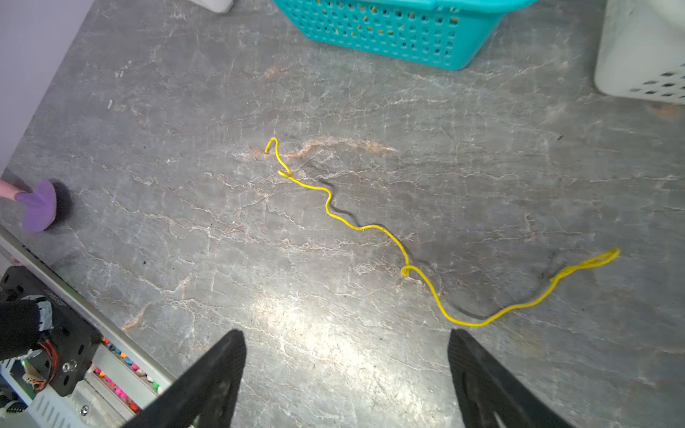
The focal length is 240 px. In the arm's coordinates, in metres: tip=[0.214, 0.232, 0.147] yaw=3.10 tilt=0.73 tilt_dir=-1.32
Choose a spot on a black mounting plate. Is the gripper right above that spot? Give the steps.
Black mounting plate: at (70, 334)
Going straight down, the gripper lands at: (380, 297)
Error right in the picture ≈ -0.372 m
Error up in the picture ≈ -0.048 m
Picture right, in the arm's axes = (cos(yaw), sin(yaw)) = (cos(3.10), sin(3.10)) = (-0.999, 0.042)
Picture up, in the arm's axes = (-sin(yaw), cos(yaw)) = (-0.042, -0.999)
Move = error right × picture right + error up × picture up = -0.372 × (-0.999, 0.042) + (-0.048) × (-0.042, -0.999) = (0.374, 0.032) m
Goal = tip + move = (0.214, 0.232) + (0.374, 0.032) = (0.588, 0.264) m
Length of the move = √(0.374² + 0.032²) = 0.375 m
Lined up (within 0.02 m)? 0.375 ≥ 0.02, so no
